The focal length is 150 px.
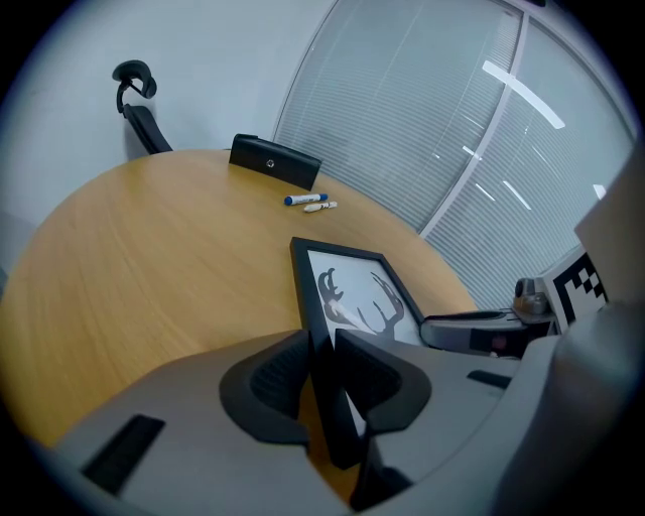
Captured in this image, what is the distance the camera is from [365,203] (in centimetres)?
58.0

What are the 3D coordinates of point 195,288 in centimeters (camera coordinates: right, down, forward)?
(-9.8, 2.4, 9.5)

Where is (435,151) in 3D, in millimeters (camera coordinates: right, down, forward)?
(510, -477, 510)

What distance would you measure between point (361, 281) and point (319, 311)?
0.059m

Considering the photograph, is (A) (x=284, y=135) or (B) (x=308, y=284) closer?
(B) (x=308, y=284)

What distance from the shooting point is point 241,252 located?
0.141m

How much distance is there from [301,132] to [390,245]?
0.900 meters

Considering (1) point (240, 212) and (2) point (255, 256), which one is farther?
(1) point (240, 212)

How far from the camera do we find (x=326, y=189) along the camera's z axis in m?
0.463

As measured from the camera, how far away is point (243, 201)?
21.6 cm

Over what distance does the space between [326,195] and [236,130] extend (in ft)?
3.414

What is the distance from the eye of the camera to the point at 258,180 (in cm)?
30.5

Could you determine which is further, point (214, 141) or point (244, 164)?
point (214, 141)

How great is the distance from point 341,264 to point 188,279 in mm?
141

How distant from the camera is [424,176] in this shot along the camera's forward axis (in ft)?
1.910

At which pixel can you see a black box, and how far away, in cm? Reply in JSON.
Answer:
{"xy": [274, 159], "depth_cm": 33.6}

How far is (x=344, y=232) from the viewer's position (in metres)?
0.269

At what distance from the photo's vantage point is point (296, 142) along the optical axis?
2.661ft
